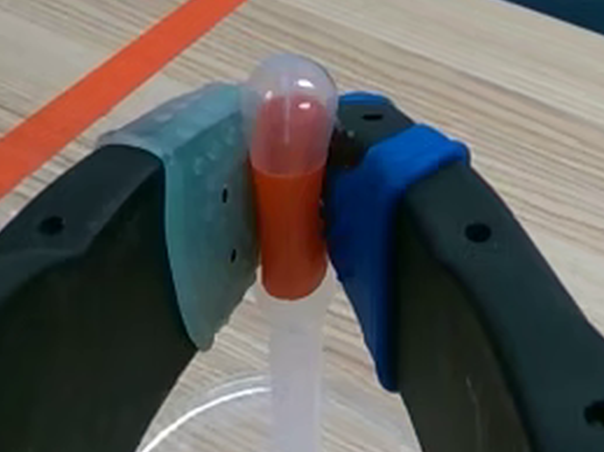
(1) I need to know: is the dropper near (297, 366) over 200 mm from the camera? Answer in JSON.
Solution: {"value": false}
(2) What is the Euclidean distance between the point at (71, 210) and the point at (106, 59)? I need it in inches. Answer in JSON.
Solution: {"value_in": 11.3}
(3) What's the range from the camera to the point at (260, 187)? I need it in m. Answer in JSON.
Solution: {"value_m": 0.107}
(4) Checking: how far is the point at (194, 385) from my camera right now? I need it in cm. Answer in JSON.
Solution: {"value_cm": 26.1}
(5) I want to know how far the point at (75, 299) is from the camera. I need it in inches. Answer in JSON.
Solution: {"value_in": 3.3}
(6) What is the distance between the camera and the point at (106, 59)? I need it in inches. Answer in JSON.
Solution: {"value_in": 14.2}
